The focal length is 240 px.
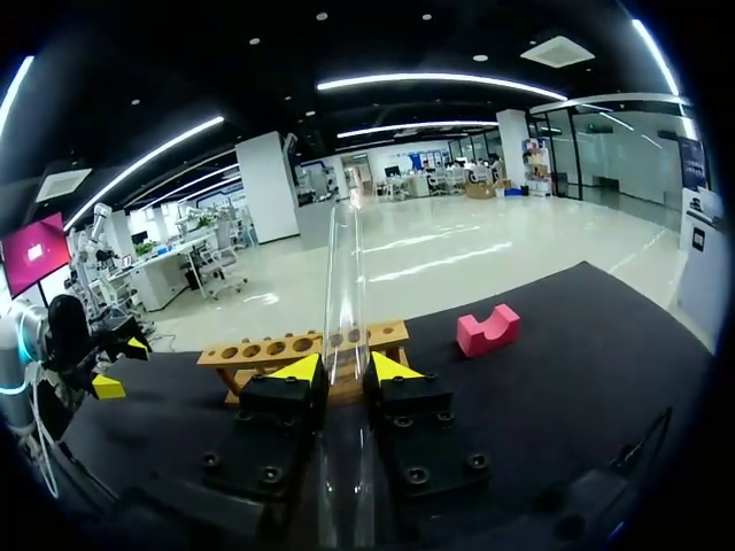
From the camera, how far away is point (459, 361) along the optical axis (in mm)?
268

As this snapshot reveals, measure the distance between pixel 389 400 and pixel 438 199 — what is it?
20.252 feet

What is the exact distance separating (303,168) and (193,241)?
128.20 inches

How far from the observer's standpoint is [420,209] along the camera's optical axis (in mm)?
4925

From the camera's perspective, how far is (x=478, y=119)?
4964mm

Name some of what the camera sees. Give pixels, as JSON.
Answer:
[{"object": "clear glass test tube", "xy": [342, 264]}]

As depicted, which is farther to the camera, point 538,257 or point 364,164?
point 364,164

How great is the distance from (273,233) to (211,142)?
2.432 meters

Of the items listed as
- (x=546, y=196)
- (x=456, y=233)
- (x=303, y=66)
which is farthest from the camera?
(x=546, y=196)

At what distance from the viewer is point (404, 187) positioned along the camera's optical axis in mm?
5693

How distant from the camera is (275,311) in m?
2.217

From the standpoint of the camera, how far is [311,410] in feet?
0.239

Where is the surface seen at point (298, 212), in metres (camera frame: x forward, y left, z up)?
(3.822, 0.885, 0.883)

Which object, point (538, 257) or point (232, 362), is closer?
point (232, 362)

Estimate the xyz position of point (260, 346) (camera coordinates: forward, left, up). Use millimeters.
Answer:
(241, 100, -86)

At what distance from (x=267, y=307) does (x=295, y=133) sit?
163.46 inches

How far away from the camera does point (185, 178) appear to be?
16.019 feet

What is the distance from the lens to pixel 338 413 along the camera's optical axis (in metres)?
0.087
